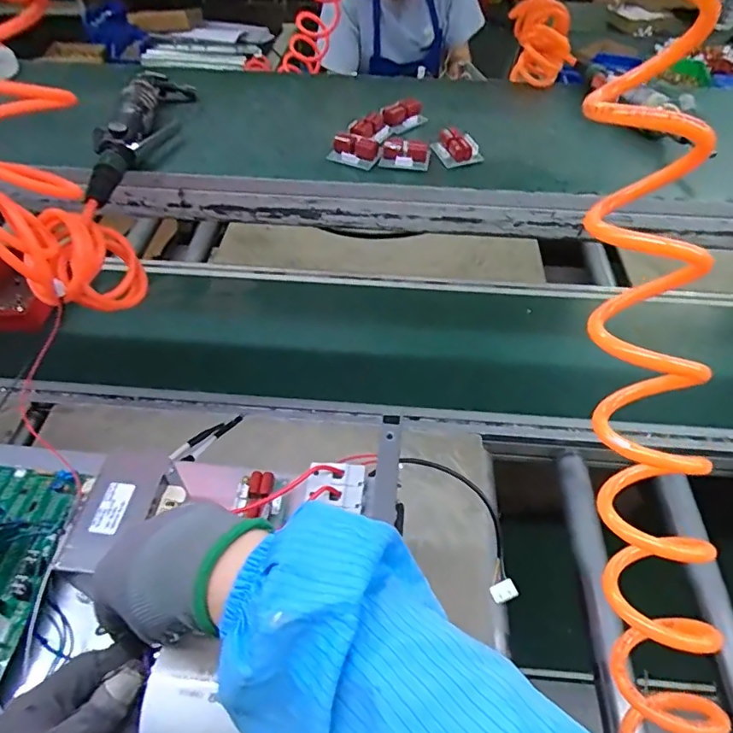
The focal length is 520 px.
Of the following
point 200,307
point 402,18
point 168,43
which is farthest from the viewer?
point 168,43

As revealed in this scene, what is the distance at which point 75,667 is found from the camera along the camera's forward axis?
350 mm

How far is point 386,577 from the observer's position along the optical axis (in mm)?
294

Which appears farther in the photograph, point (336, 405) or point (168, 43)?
point (168, 43)

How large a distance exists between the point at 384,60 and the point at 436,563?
4.116 ft

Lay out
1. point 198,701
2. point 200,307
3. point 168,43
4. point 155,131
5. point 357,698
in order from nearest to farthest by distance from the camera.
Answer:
point 357,698 < point 198,701 < point 155,131 < point 200,307 < point 168,43

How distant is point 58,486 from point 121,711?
21.0cm

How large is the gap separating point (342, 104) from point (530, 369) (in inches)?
24.02

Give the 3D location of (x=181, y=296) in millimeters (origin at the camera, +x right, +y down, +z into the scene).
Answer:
(-352, -133, 999)

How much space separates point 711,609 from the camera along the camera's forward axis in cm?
67.3

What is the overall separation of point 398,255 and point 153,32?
111.4 centimetres

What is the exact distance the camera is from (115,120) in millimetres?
547

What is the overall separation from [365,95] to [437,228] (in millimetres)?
247

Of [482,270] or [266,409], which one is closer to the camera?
[266,409]

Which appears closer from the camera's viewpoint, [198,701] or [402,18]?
[198,701]

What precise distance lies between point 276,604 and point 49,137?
538 mm

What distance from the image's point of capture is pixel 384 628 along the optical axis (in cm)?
25.3

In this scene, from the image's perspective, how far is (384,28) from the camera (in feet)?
4.255

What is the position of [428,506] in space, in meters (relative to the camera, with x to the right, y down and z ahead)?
(0.090, 0.202, 0.760)

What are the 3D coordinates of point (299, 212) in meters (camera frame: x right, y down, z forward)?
(-0.077, -0.177, 0.603)

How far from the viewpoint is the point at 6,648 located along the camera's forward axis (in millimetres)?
393

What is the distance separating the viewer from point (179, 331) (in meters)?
1.015

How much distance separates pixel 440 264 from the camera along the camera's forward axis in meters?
1.144
